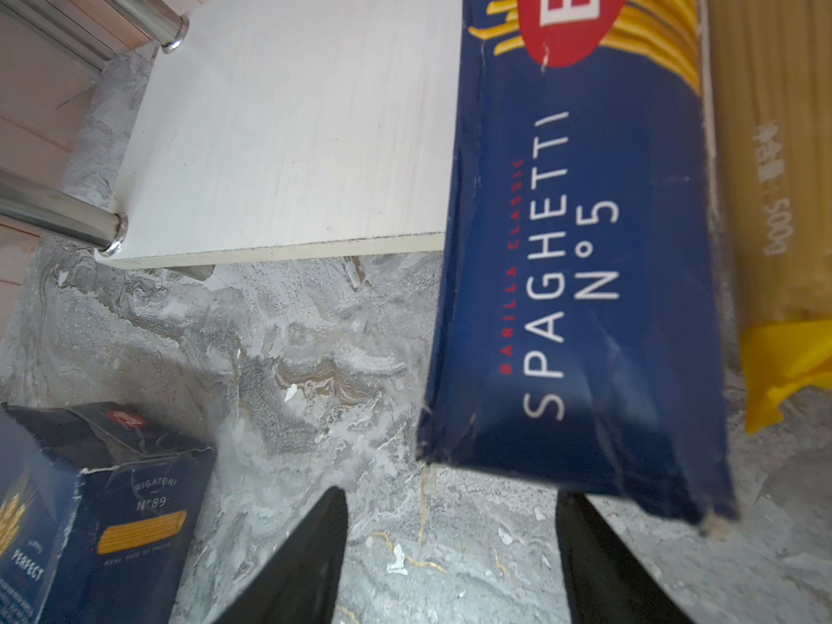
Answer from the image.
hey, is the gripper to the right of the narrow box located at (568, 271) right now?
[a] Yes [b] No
[b] No
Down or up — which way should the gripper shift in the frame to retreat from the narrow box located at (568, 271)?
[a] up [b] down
[b] down
